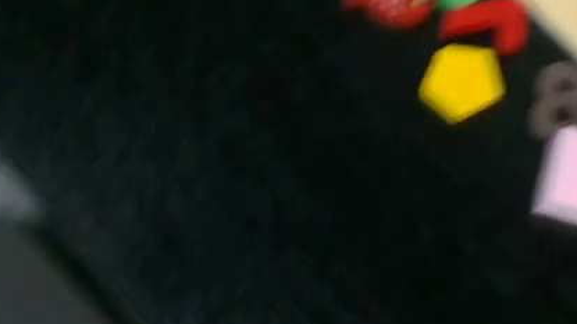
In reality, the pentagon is 4.3 centimeters wide.
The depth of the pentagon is 39.9 centimeters.
